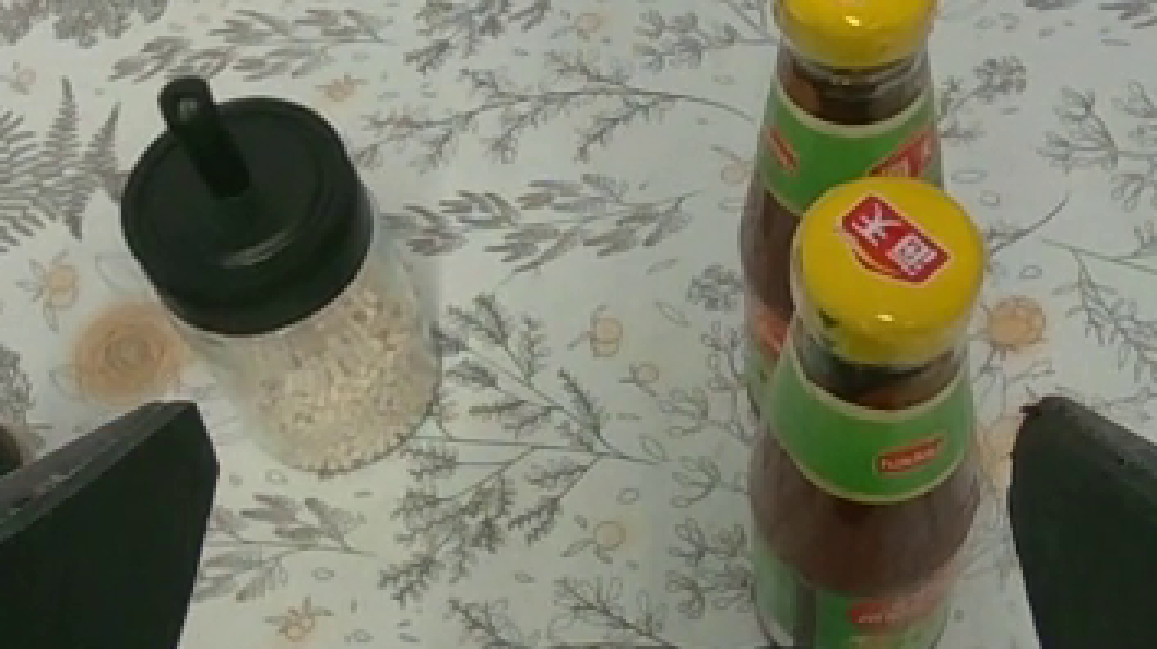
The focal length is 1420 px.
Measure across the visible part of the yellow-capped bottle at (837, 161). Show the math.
Actual size ≈ 4.2 cm
Opposite edges: (754, 151), (939, 174)
Size in the image = √((939 − 754)² + (174 − 151)²) = 186 px
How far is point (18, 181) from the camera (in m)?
0.52
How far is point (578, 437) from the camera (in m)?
0.44
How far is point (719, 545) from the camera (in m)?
0.42
